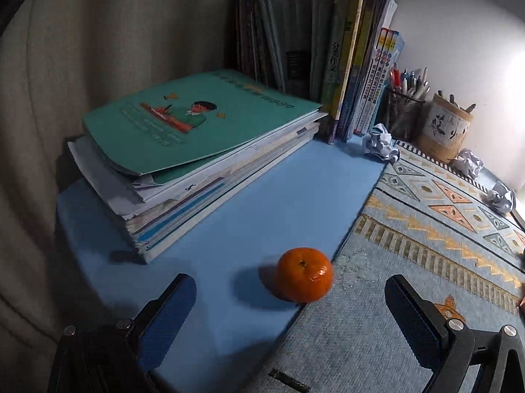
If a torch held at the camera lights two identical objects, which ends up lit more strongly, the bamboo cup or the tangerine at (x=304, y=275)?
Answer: the tangerine
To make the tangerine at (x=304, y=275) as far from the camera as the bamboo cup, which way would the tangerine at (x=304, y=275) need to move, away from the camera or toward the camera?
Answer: away from the camera
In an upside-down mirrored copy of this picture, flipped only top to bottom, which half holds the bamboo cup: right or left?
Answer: right
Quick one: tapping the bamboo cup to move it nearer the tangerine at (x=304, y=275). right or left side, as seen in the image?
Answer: right
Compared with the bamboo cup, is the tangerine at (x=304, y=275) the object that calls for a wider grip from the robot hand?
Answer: no
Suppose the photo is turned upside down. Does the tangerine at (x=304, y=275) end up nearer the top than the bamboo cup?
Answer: yes
